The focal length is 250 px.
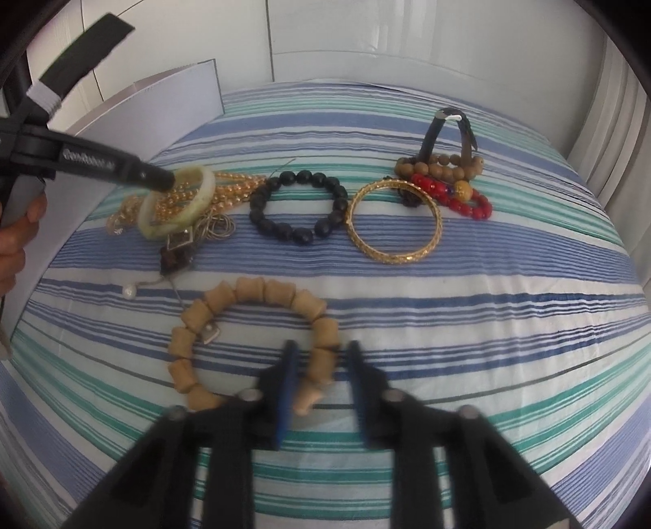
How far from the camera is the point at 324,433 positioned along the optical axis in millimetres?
102

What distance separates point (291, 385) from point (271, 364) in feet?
0.093

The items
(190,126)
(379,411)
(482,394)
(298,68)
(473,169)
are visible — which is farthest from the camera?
(298,68)

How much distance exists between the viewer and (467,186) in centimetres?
16.1

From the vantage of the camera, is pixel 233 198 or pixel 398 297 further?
pixel 233 198

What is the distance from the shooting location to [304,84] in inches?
14.51

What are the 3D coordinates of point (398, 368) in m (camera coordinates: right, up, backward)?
(0.039, -0.045, -0.117)

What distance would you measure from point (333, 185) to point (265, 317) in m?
0.113

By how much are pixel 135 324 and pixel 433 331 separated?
0.184 m

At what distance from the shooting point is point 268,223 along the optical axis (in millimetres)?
164

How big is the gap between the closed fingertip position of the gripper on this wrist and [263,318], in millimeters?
37

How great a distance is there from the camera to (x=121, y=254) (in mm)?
159

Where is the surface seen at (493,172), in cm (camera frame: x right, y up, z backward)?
(19.3, 12.1, -21.3)

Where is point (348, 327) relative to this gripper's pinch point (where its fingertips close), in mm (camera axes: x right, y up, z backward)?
(13, 11, -1)

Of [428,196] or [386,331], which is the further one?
[428,196]

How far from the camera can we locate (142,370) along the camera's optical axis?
112 millimetres

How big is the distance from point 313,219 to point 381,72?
1.388ft

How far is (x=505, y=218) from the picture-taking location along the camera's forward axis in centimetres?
17.2

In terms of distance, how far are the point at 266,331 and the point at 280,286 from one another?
26 millimetres

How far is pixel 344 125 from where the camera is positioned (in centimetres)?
25.7

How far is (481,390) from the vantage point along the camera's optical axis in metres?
0.105

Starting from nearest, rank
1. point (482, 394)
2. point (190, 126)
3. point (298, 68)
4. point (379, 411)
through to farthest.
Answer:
point (379, 411), point (482, 394), point (190, 126), point (298, 68)

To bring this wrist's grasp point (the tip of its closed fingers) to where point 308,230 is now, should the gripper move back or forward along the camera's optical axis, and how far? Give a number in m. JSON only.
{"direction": "forward", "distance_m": 0.032}

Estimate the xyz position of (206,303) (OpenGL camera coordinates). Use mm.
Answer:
(-64, -13, -127)

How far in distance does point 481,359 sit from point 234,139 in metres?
0.311

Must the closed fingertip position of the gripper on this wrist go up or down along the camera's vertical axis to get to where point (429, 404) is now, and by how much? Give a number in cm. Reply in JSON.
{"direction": "down", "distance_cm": 2.6}

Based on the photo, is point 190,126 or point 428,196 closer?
point 428,196
